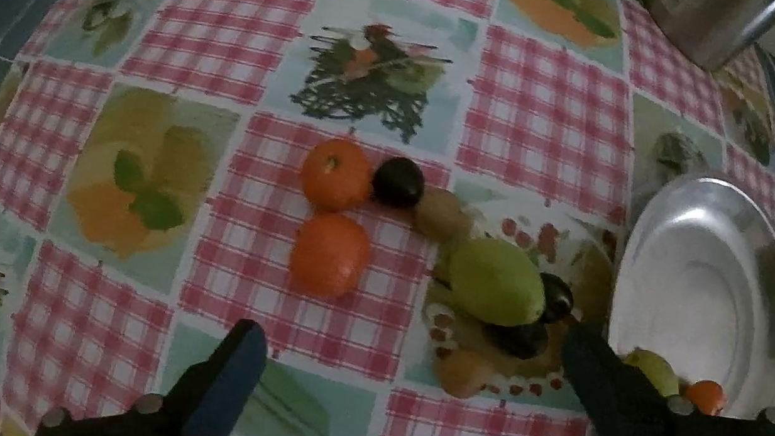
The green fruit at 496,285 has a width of 41 millimeters.
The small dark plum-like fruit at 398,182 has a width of 26 millimeters.
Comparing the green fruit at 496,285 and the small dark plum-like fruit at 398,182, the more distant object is the small dark plum-like fruit.
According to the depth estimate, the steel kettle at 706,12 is 245 millimeters from the camera.
